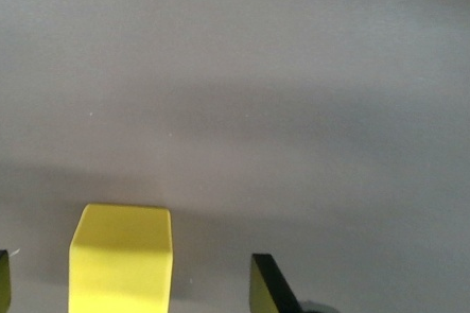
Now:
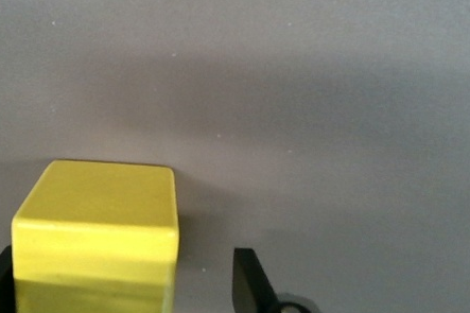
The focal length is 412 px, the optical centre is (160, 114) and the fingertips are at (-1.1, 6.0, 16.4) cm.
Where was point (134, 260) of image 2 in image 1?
[144, 274]
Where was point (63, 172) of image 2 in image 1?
[96, 211]
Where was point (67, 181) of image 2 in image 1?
[100, 219]
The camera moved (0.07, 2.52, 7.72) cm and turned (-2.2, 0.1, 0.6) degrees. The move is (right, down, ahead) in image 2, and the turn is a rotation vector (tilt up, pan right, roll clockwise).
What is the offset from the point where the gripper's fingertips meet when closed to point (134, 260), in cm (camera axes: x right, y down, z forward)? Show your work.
Same point in image 1: (144, 274)
Lens distortion: small
Corrected for the turn = (144, 274) rotated by (2.2, -0.1, -0.6) degrees = (145, 256)
Shift in x = 145 − 134 = 11 px
Pixels from centre = 145 − 160 = -15 px
Depth = (focal length × move right − pixels from centre × move ahead) ÷ shift = (412 × 0.07 − (-15) × 7.72) ÷ 11 = (28.84 − (-115.8)) ÷ 11 = 144.64 ÷ 11 = 13.1 cm
Right of the camera = (x − centre x) × depth ÷ focal length = (134 − 160) × 13.1 ÷ 412 = -0.8 cm
Down from the camera = (y − centre y) × depth ÷ focal length = (260 − 114) × 13.1 ÷ 412 = 4.6 cm
Offset = (right, down, depth) − fingertips = (-0.8, 4.6, 13.1) − (-1.1, 6.0, 16.4) = (0.3, -1.4, -3.3) cm
If I closed now, would that point be between the fingertips? maybe
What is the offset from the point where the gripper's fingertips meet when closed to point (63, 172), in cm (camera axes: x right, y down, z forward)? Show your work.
Same point in image 1: (96, 211)
Lens distortion: small
Corrected for the turn = (96, 211) rotated by (2.2, -0.1, -0.6) degrees = (97, 195)
Shift in x = 97 − 63 = 34 px
Pixels from centre = 97 − 160 = -63 px
Depth = (focal length × move right − pixels from centre × move ahead) ÷ shift = (412 × 0.07 − (-63) × 7.72) ÷ 34 = (28.84 − (-486.36)) ÷ 34 = 515.2 ÷ 34 = 15.2 cm
Right of the camera = (x − centre x) × depth ÷ focal length = (63 − 160) × 15.2 ÷ 412 = -3.6 cm
Down from the camera = (y − centre y) × depth ÷ focal length = (172 − 114) × 15.2 ÷ 412 = 2.1 cm
Offset = (right, down, depth) − fingertips = (-3.6, 2.1, 15.2) − (-1.1, 6.0, 16.4) = (-2.5, -3.9, -1.2) cm
If I closed now, would that point be between the fingertips? no
